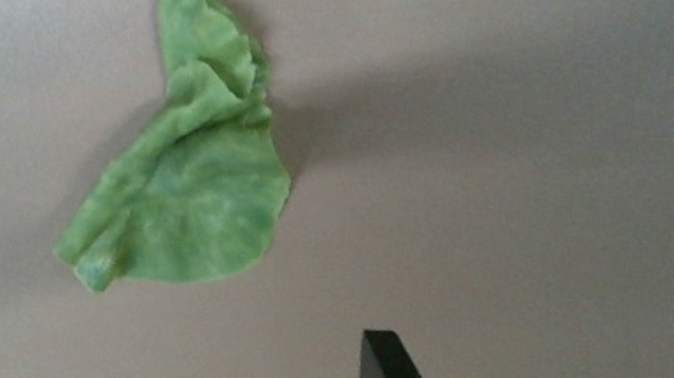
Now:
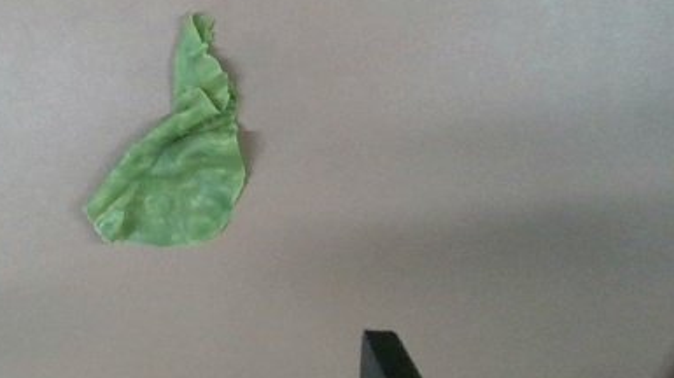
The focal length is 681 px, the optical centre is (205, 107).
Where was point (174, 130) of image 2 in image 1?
[172, 133]
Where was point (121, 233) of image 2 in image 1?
[114, 273]
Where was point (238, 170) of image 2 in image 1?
[278, 175]
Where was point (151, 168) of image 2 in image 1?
[145, 187]
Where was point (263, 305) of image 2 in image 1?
[330, 347]
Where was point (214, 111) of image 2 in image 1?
[231, 99]
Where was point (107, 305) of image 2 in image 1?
[112, 361]
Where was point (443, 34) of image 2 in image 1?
out of view
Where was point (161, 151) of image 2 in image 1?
[157, 163]
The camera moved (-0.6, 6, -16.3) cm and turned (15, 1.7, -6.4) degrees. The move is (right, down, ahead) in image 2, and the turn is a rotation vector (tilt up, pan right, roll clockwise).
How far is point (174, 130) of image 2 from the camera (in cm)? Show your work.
In image 1: (172, 133)
Lens distortion: small
Without the rotation = (172, 133) rotated by (-15, -1.7, 6.4) degrees = (137, 312)
Parallax in y = 312 − 130 = 182 px
Pixels from centre = 312 − 107 = 205 px
Depth = (focal length × move down − pixels from centre × move ahead) ÷ parallax = (681 × 6 − 205 × (-16.3)) ÷ 182 = (4086 − (-3341.5)) ÷ 182 = 7427.5 ÷ 182 = 40.8 cm
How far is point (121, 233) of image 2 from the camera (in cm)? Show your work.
In image 1: (114, 273)
Lens distortion: small
Without the rotation = (114, 273) rotated by (-15, -1.7, 6.4) degrees = (52, 467)
Parallax in y = 467 − 233 = 234 px
Pixels from centre = 467 − 107 = 360 px
Depth = (focal length × move down − pixels from centre × move ahead) ÷ parallax = (681 × 6 − 360 × (-16.3)) ÷ 234 = (4086 − (-5868)) ÷ 234 = 9954 ÷ 234 = 42.5 cm
